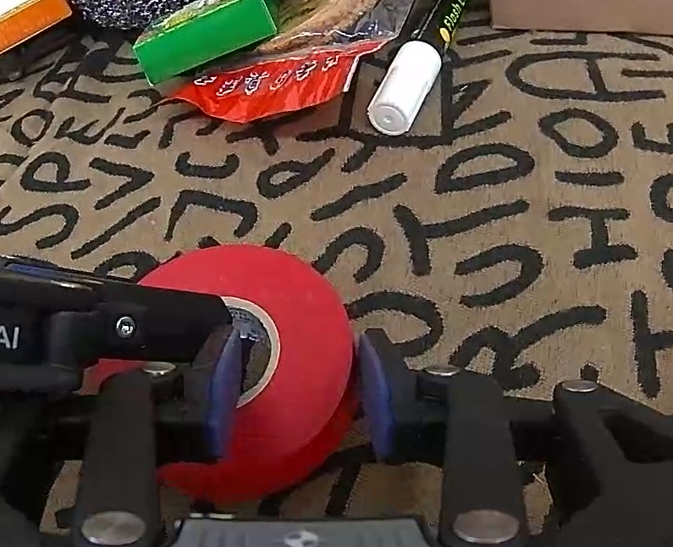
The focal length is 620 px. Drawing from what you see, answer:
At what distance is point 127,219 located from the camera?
222 mm

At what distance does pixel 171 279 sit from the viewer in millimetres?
148

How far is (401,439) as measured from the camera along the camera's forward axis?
0.095 meters

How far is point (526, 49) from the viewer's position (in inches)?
9.79

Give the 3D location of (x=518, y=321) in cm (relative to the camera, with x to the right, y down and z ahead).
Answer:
(5.0, 1.4, 16.9)

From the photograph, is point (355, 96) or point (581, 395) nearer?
point (581, 395)

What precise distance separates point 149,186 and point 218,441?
0.161m

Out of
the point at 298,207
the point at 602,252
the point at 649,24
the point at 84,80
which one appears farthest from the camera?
the point at 84,80

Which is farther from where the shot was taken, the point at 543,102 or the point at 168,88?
the point at 168,88

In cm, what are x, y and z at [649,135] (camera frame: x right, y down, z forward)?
(11.4, -4.7, 20.5)

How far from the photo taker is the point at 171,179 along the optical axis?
0.760 ft

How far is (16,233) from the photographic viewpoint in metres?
0.227

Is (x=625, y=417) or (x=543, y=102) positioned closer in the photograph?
(x=625, y=417)

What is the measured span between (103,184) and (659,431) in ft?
0.716

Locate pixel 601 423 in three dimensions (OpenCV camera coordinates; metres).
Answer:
(0.036, 0.022, 0.081)

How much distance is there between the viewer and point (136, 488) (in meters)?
0.066

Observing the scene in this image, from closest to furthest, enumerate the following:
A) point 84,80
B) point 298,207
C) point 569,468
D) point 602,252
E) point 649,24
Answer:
point 569,468 → point 602,252 → point 298,207 → point 649,24 → point 84,80

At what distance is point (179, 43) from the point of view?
0.243 metres

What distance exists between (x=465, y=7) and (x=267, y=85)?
0.371 feet

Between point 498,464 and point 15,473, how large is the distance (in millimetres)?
59

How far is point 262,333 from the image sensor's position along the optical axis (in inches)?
5.42

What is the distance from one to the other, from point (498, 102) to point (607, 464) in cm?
18.2

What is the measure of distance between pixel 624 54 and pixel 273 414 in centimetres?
21.1
